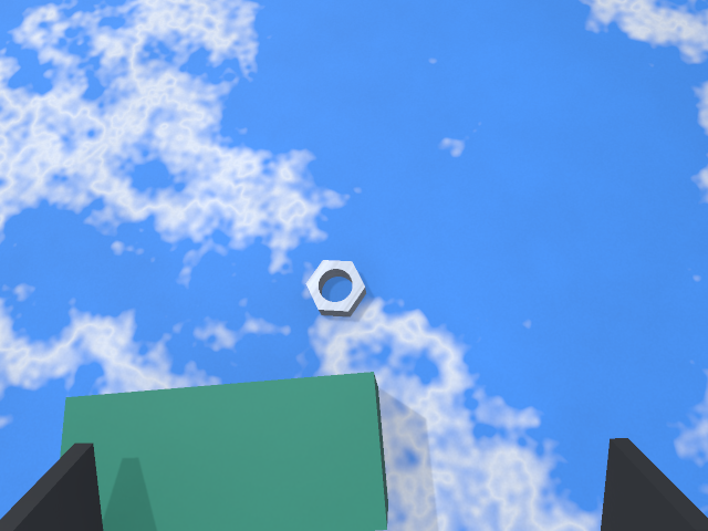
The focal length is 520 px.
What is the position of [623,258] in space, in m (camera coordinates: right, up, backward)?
(0.086, 0.002, -0.165)

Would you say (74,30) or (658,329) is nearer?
(658,329)

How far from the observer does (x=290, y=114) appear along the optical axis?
19.0 centimetres

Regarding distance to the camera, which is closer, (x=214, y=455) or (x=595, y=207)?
(x=214, y=455)

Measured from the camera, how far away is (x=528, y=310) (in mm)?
162

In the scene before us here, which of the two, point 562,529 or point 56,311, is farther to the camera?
point 56,311

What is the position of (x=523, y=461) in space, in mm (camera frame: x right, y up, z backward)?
(49, -56, -149)

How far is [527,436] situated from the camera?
151 mm

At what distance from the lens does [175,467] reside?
114 mm

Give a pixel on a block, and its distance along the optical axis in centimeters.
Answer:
[238,456], 11.4 centimeters

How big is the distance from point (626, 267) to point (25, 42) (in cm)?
24.2

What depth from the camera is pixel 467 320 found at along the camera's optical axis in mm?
162

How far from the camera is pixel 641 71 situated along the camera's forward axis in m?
0.185

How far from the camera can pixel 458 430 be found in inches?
6.00

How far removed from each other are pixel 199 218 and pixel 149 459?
8.8 centimetres

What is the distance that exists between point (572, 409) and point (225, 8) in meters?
0.194

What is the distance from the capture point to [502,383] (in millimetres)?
156

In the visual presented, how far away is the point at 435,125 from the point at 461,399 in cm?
9.5

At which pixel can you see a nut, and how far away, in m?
[329,273], 0.165 m
